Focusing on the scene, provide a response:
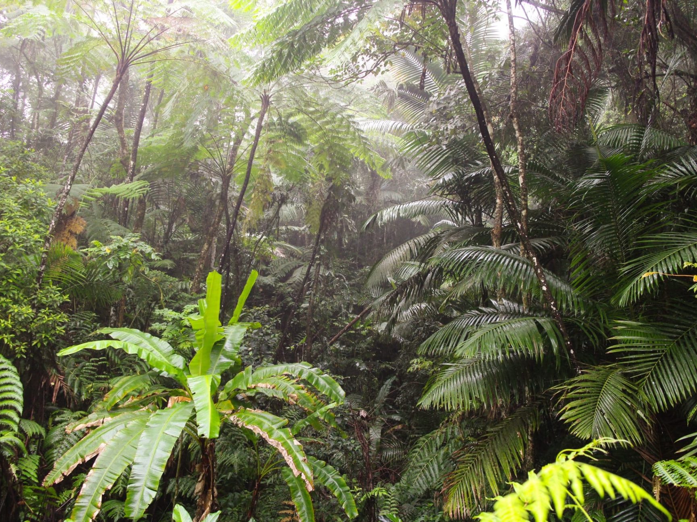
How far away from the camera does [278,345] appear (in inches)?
259

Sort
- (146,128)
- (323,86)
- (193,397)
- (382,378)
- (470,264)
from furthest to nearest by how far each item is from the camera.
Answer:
(146,128)
(382,378)
(323,86)
(470,264)
(193,397)

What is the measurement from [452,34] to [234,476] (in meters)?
5.26

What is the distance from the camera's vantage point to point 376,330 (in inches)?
310

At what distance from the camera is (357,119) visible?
425 inches

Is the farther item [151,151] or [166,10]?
[151,151]

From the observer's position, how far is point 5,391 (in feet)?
11.8

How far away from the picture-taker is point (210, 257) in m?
7.83

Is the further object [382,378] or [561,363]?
[382,378]

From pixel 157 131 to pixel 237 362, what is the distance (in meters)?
5.86

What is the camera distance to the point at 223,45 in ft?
18.8

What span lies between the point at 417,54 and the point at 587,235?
6.55m

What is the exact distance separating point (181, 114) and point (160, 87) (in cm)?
47

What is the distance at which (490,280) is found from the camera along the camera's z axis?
348 cm

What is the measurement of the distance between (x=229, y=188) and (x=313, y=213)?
7.42ft

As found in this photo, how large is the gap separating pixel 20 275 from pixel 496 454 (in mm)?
4921

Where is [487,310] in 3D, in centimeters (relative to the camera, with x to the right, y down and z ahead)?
(143, 51, 410)

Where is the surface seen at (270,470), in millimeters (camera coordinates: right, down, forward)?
(-750, 1993, 3716)

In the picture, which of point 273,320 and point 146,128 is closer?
point 273,320

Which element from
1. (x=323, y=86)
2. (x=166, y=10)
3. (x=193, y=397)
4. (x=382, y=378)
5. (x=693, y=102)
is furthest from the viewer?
(x=382, y=378)

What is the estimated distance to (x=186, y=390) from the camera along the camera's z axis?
3.52 metres

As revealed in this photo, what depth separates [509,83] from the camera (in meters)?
5.86

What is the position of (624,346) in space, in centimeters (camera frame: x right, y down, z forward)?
(209, 65, 306)
